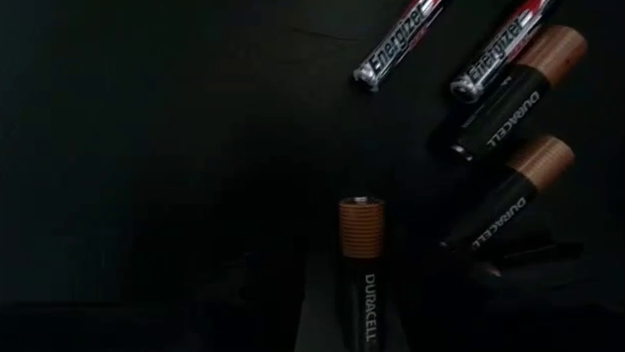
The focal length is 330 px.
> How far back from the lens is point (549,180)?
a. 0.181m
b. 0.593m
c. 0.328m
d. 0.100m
d
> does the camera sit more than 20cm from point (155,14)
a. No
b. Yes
a
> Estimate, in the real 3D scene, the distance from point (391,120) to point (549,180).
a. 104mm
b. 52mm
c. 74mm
b
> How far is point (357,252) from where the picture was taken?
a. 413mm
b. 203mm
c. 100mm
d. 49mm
c
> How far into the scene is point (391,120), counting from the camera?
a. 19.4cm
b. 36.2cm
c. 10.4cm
c
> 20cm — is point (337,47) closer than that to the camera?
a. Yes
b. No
a
